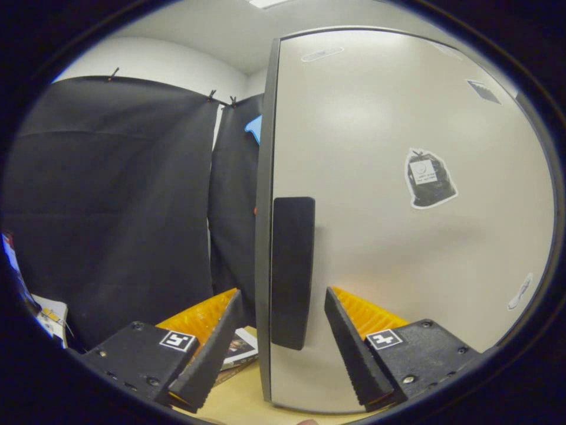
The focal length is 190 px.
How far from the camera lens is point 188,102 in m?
0.668

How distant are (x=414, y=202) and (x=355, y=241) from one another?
5.6 centimetres

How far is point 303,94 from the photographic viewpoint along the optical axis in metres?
0.164

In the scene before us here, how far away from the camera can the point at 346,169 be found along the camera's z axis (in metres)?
0.140

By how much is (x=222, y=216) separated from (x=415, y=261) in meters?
0.877

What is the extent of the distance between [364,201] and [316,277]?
79mm

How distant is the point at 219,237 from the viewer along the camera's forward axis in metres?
0.903

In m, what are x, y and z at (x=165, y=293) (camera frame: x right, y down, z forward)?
(-0.529, 0.411, 0.656)

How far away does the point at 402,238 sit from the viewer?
0.115m

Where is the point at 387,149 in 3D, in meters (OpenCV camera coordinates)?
(0.081, -0.056, 0.123)

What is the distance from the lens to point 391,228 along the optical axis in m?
0.120

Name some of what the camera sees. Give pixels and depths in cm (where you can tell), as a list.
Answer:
- box (239, 348): 31.8 cm
- handle (290, 271)

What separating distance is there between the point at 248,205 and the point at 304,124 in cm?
72.1

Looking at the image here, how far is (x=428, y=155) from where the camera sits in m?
0.106

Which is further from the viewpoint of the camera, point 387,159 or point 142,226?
point 142,226

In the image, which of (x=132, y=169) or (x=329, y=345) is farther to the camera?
(x=132, y=169)

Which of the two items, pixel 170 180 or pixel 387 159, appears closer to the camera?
pixel 387 159

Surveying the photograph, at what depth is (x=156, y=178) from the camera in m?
0.657
